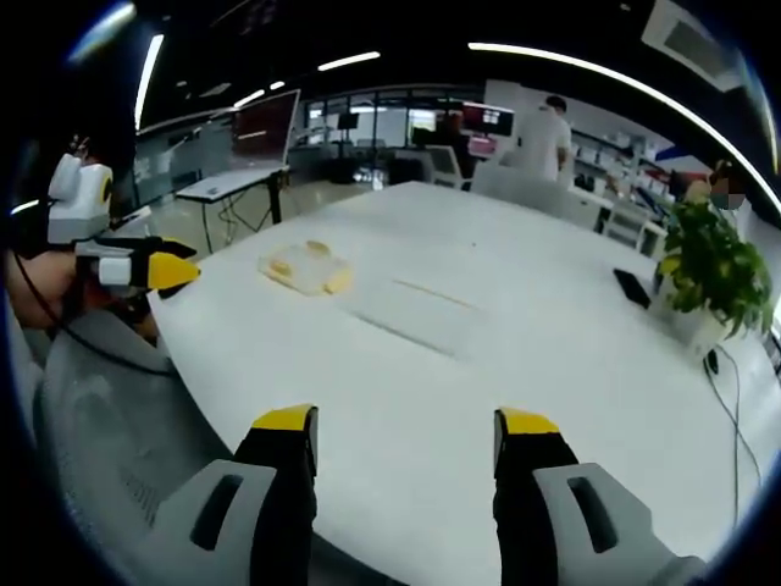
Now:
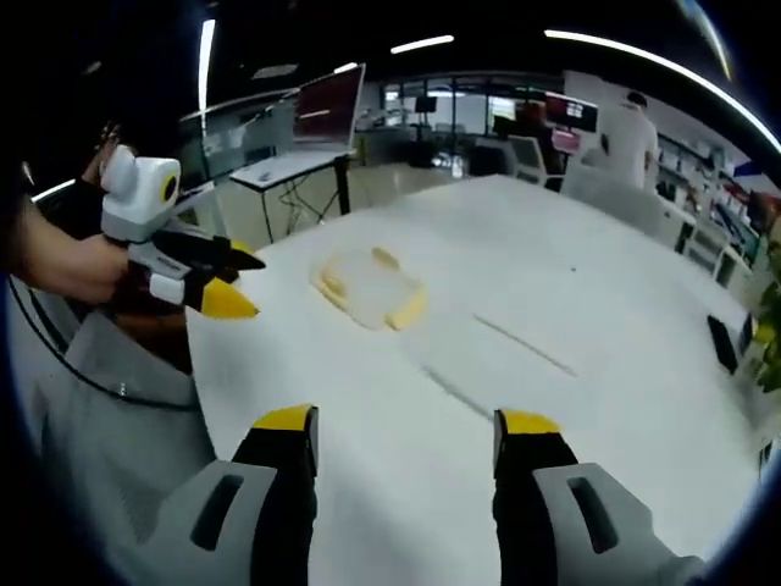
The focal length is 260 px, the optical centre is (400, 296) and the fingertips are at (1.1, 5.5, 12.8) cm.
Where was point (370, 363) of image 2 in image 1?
[314, 316]
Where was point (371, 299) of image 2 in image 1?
[310, 275]
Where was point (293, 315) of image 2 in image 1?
[248, 294]
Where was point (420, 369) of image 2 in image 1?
[352, 315]
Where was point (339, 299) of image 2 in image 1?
[285, 278]
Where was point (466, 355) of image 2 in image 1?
[389, 305]
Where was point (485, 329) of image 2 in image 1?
[405, 287]
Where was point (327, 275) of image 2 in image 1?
[275, 261]
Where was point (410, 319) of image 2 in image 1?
[342, 285]
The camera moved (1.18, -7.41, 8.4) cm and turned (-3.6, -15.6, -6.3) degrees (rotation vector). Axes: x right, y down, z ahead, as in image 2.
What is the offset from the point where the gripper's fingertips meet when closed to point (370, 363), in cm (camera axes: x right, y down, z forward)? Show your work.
In image 1: (314, 316)
Lens distortion: small
Corrected for the turn = (314, 316) rotated by (3.6, 15.6, 6.3) degrees = (387, 294)
Shift in y = 294 - 363 = -69 px
Pixels from centre = 294 - 296 = -2 px
Depth = (focal length * move down - pixels from centre * move ahead) / shift = (260 * (-7.41) - (-2) * 8.4) / (-69) = (-1926.6 - (-16.8)) / (-69) = -1909.8 / (-69) = 27.7 cm
Right of the camera: about -3.3 cm
Down from the camera: about 7.3 cm
From the fingertips = (right, down, depth) - fingertips = (-3.3, 7.3, 27.7) - (1.1, 5.5, 12.8) = (-4.4, 1.8, 14.9) cm
Between the fingers? no
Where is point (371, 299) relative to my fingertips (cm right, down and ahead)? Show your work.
In image 1: (310, 275)
Lens distortion: small
Corrected for the turn = (310, 275) rotated by (3.6, 15.6, 6.3) degrees = (387, 254)
Shift in y = 254 - 299 = -45 px
Pixels from centre = 254 - 296 = -42 px
Depth = (focal length * move down - pixels from centre * move ahead) / shift = (260 * (-7.41) - (-42) * 8.4) / (-45) = (-1926.6 - (-352.8)) / (-45) = -1573.8 / (-45) = 35.0 cm
Right of the camera = (x - centre x) * depth / focal length = (371 - 400) * 35.0 / 260 = -3.9 cm
Down from the camera = (y - centre y) * depth / focal length = (299 - 296) * 35.0 / 260 = 0.4 cm
From the fingertips = (right, down, depth) - fingertips = (-3.9, 0.4, 35.0) - (1.1, 5.5, 12.8) = (-5.0, -5.1, 22.2) cm
Between the fingers? no
